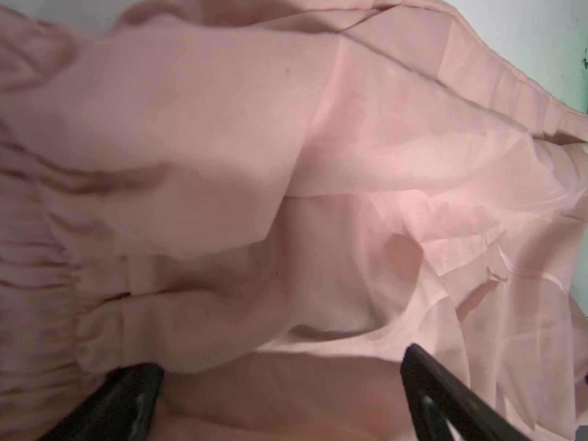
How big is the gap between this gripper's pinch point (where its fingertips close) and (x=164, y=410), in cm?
4.9

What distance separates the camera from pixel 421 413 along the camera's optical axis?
0.289 ft

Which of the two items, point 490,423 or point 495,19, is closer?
point 490,423

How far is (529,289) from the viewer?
0.256 meters

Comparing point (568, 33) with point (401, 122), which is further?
point (568, 33)

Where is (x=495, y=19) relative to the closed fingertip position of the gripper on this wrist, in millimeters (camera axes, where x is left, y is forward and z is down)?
(-173, 118, -205)

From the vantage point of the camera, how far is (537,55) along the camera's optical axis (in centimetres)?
26.6

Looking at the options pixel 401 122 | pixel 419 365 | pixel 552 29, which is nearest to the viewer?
pixel 419 365

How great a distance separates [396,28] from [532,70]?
239 millimetres

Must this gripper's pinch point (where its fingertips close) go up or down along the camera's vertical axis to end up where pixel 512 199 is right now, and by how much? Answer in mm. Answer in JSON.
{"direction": "up", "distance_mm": 65}

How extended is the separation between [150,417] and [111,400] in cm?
2.8

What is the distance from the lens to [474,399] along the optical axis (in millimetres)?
72

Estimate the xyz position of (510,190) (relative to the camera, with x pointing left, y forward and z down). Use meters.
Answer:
(-0.160, 0.194, -0.021)

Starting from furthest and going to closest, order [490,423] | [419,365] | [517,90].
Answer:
[517,90] > [419,365] > [490,423]

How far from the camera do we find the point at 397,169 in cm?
11.7

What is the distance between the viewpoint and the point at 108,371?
0.081 meters

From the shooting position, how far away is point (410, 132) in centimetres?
11.4

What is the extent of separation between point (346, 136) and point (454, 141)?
6.0 centimetres

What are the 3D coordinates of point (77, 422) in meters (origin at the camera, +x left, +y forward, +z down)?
(0.053, 0.059, 0.047)

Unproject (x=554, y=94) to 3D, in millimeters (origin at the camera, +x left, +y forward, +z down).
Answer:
(-297, 299, -135)

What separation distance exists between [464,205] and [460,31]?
0.362 feet

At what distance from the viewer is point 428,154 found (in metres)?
0.121

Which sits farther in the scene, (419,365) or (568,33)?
(568,33)

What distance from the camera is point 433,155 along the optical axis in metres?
0.122

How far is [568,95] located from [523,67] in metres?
0.137

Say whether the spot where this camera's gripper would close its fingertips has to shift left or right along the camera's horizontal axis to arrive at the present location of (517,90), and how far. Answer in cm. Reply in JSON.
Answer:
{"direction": "right", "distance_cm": 21.6}

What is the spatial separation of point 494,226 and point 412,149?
146 millimetres
